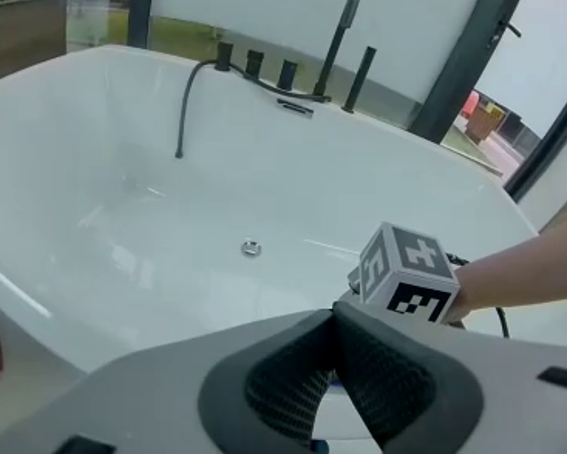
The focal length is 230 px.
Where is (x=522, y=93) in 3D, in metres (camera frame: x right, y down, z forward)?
(1.188, -0.660, 0.682)

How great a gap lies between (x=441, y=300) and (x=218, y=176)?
0.700m

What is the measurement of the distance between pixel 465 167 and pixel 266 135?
2.047 feet

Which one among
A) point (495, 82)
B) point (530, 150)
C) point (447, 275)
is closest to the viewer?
point (447, 275)

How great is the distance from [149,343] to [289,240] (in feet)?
1.606

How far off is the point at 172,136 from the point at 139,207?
247 millimetres

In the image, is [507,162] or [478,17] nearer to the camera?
[478,17]

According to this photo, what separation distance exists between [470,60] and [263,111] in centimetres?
95.2

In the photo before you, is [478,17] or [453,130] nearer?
[478,17]

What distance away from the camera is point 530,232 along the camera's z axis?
15.43 inches

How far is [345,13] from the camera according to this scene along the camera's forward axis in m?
0.316

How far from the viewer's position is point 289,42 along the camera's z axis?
852mm

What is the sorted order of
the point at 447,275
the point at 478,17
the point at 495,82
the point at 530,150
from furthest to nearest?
the point at 530,150
the point at 495,82
the point at 478,17
the point at 447,275

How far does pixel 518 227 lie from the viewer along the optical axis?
16.96 inches

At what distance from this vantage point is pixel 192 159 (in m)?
0.708

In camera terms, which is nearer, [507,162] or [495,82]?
[495,82]

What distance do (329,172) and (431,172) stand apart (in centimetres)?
31.8

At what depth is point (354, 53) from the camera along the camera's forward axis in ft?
2.694

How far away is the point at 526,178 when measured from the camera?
3.177 feet

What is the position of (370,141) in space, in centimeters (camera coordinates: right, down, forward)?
(23.8, -24.0, 59.4)

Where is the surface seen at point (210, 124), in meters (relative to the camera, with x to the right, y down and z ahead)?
(-0.218, -0.291, 0.639)

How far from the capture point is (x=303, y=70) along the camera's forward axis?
3.052 ft

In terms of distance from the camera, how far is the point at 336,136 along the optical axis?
606 mm
